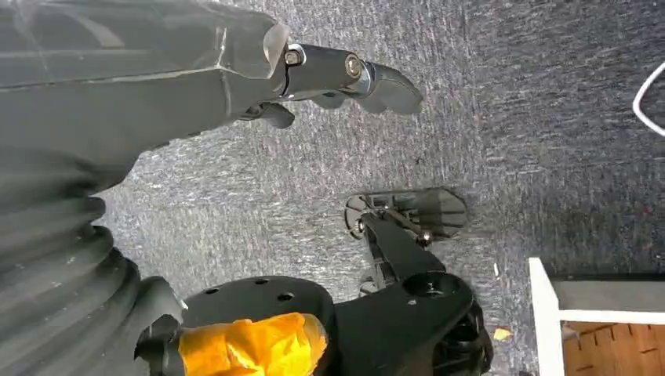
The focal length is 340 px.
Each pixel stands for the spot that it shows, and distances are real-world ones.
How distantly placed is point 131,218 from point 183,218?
0.265 m

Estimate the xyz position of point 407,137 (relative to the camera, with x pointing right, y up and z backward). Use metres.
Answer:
(0.155, 0.114, -0.738)

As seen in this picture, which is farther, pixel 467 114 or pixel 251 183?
pixel 251 183

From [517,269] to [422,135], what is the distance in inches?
13.54

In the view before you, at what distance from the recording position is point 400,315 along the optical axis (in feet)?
0.839

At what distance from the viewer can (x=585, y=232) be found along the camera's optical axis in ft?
2.068

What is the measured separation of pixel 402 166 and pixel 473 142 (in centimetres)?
15.5

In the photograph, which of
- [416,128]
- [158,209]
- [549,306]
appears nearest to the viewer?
[549,306]

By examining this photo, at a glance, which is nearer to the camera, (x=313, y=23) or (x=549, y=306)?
(x=549, y=306)

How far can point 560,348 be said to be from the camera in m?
0.545

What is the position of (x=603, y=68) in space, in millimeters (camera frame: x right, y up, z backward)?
(460, 209, -573)

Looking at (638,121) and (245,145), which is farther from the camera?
(245,145)

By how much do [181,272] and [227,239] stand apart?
0.259m

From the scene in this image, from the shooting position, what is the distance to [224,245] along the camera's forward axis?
3.346 feet

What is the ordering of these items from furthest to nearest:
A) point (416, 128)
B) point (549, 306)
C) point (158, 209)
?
point (158, 209) > point (416, 128) > point (549, 306)

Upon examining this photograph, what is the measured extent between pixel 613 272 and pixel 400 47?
1.984 feet

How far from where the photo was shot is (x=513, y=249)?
69.1 cm

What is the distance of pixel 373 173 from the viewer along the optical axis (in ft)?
2.577

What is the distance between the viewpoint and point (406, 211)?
2.472 ft

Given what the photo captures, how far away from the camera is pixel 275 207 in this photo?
0.916 metres

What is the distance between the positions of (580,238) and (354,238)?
0.469m

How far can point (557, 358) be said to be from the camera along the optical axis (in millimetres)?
553

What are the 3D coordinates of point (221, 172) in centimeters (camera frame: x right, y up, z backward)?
(-33.3, 4.8, -96.8)
